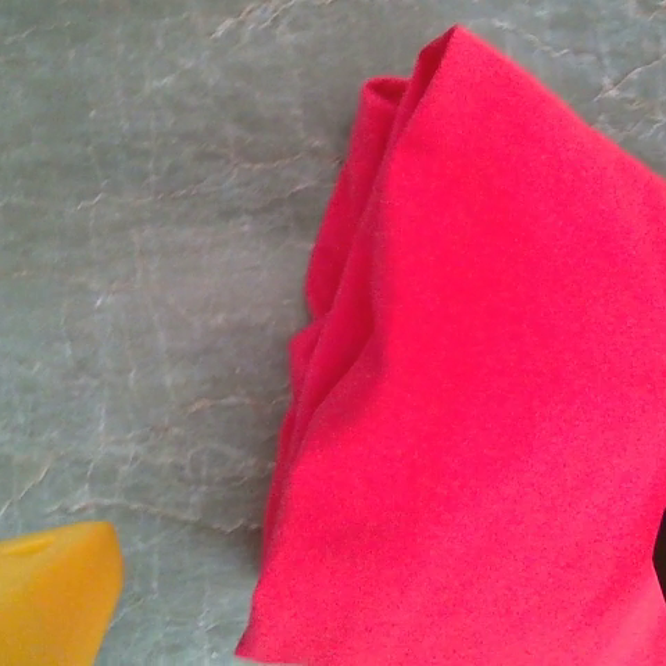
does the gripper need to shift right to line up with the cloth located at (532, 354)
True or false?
True
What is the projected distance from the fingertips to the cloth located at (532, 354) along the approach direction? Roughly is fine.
Estimated 3 inches.
